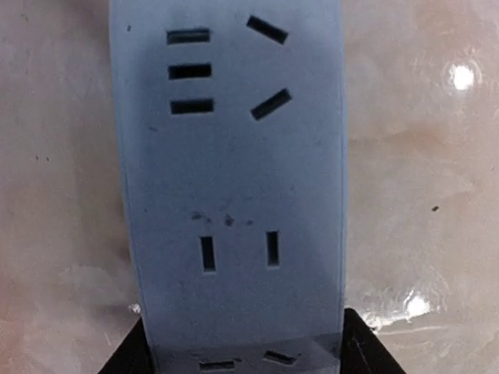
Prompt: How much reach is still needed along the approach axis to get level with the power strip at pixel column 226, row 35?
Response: 0.6 centimeters

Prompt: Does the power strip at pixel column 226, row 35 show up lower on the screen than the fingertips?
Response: no

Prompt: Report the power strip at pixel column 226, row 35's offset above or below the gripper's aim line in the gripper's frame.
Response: up 7.3 centimeters

